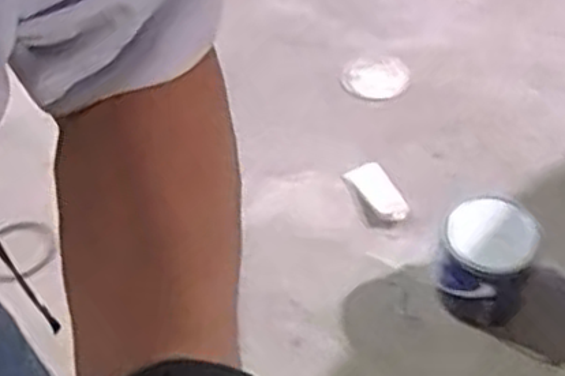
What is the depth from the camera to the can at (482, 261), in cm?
132.1
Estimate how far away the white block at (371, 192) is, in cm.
151.5
